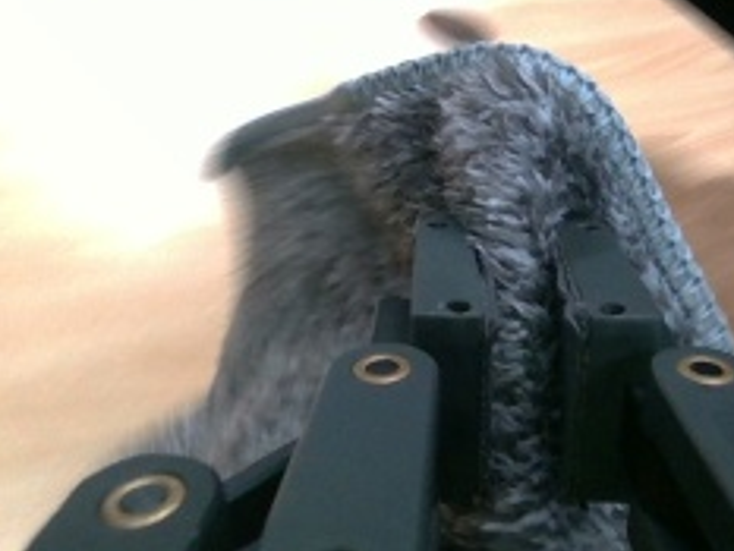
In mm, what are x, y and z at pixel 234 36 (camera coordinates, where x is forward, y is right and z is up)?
(395, -72, 133)

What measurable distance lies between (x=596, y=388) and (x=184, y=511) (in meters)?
0.048

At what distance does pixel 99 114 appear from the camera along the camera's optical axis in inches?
12.96

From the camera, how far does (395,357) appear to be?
7.8 centimetres

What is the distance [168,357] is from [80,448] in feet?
0.133

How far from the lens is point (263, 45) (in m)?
0.394

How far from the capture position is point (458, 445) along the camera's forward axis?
0.085 meters

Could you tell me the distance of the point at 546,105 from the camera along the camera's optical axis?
0.352 feet

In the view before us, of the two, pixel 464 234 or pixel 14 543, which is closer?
pixel 464 234

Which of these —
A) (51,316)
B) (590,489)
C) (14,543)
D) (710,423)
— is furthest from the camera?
(51,316)

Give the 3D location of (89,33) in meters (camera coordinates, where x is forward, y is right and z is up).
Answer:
(0.369, -0.138, 0.123)

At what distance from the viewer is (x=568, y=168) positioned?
0.352 ft

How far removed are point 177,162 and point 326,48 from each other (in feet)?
0.435

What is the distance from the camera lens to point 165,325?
0.845 feet

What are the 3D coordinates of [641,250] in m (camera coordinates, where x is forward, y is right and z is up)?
(0.105, 0.044, 0.004)

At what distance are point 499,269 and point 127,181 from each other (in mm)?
240

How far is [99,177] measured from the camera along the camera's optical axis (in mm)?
302

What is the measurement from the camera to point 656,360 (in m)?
0.073

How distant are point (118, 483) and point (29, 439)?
17.9cm

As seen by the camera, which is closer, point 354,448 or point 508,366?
point 354,448

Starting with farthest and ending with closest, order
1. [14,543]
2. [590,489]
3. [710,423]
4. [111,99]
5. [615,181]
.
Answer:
[111,99]
[14,543]
[615,181]
[590,489]
[710,423]

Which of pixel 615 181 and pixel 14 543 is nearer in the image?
pixel 615 181

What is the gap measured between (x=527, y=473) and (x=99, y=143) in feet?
0.909
